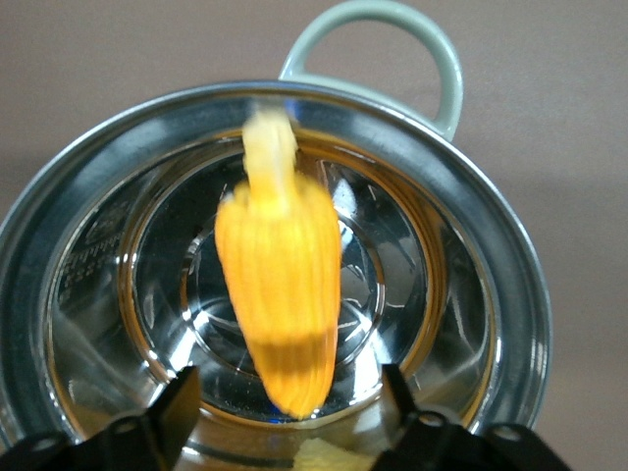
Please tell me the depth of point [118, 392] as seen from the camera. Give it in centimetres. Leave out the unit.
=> 21.3
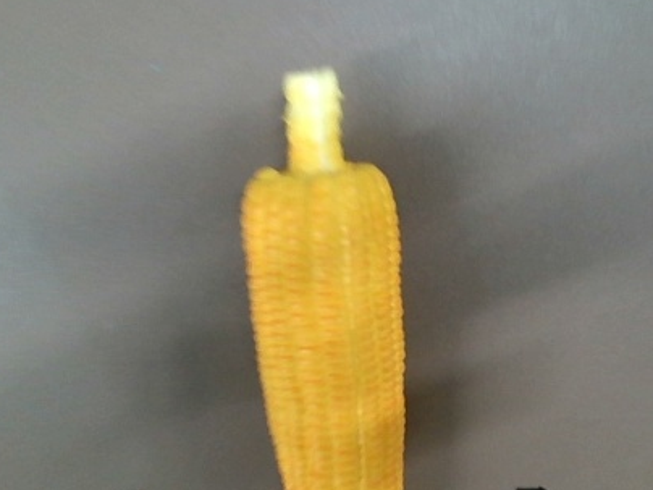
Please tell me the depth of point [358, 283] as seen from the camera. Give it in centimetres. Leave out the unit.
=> 20.1
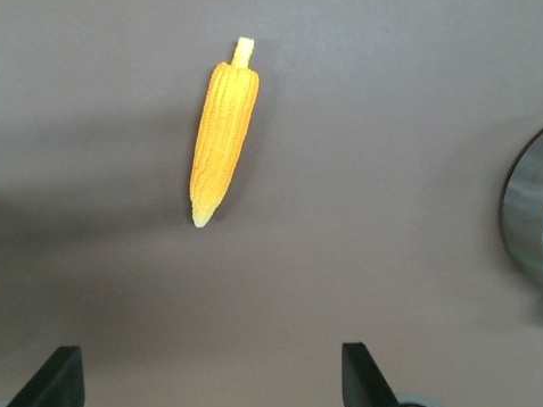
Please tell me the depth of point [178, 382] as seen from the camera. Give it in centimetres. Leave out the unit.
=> 58.2
